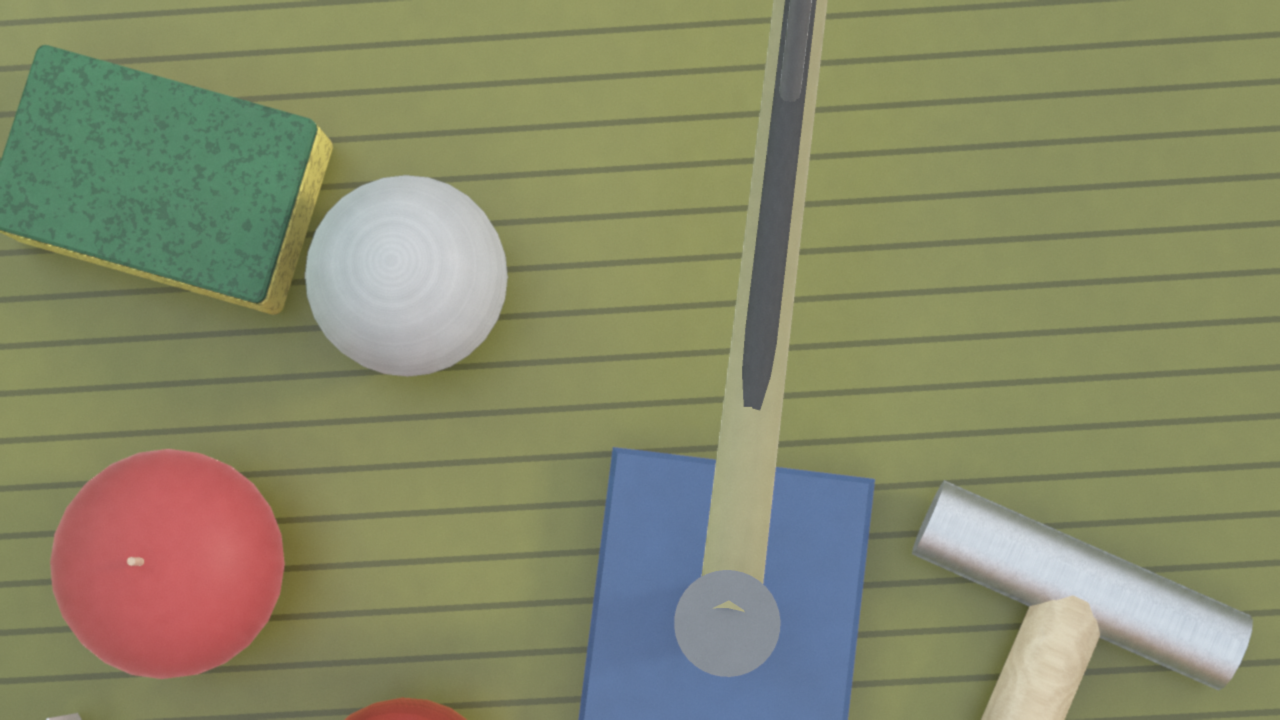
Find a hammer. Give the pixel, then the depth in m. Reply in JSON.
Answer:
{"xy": [1074, 605], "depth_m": 0.700}

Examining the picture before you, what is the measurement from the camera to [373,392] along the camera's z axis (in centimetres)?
74.2

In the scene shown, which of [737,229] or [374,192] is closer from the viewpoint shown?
[374,192]

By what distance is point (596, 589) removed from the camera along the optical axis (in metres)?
0.718

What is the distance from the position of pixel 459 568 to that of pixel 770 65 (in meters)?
0.271

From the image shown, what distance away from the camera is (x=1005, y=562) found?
2.302 feet

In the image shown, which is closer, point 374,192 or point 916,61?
point 374,192

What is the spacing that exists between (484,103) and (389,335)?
0.109m

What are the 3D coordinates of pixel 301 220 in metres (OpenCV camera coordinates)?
(-0.117, -0.048, 0.735)

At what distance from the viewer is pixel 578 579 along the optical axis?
0.732m

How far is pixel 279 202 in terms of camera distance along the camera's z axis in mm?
716

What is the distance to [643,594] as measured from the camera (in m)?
0.716

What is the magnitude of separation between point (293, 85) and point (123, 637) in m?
0.206

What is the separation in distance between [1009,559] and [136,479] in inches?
11.18

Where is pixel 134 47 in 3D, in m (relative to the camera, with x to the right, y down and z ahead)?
(-0.180, -0.111, 0.759)

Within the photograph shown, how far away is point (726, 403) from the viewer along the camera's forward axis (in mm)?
482

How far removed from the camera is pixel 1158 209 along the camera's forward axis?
738 millimetres
